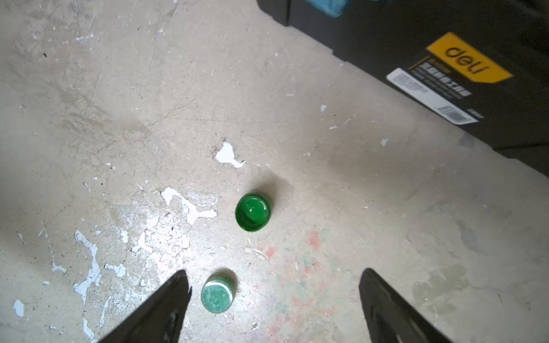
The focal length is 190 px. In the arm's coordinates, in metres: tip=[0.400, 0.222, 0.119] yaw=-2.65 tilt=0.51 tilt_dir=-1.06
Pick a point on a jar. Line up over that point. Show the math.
Jar: pixel (254, 212)
Going straight down, the gripper lands at: (275, 228)
Offset right in the image ≈ -0.020 m
Offset up in the image ≈ 0.018 m
Image right, in the arm's axes = (cos(yaw), sin(yaw)) = (cos(-2.65), sin(-2.65)) = (-0.882, -0.472)
Image up, in the arm's axes = (-sin(yaw), cos(yaw)) = (0.472, -0.882)
Move = offset right × image right + offset up × image up = -0.020 × (-0.882, -0.472) + 0.018 × (0.472, -0.882) = (0.026, -0.006) m
Target = tip + move = (0.400, 0.222) + (0.026, -0.006) = (0.426, 0.216) m
Length of the move = √(0.026² + (-0.006)²) = 0.027 m
Lined up already (within 0.02 m)? 0.027 ≥ 0.02, so no
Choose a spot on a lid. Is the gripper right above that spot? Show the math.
Lid: pixel (216, 296)
Going straight down, the gripper lands at: (275, 228)
Offset right in the image ≈ -0.058 m
Offset up in the image ≈ -0.063 m
Image right, in the arm's axes = (cos(yaw), sin(yaw)) = (cos(-2.65), sin(-2.65)) = (-0.882, -0.472)
Image up, in the arm's axes = (-sin(yaw), cos(yaw)) = (0.472, -0.882)
Move = offset right × image right + offset up × image up = -0.058 × (-0.882, -0.472) + (-0.063) × (0.472, -0.882) = (0.021, 0.083) m
Target = tip + move = (0.400, 0.222) + (0.021, 0.083) = (0.421, 0.305) m
Length of the move = √(0.021² + 0.083²) = 0.086 m
Lined up (within 0.02 m)? 0.086 ≥ 0.02, so no
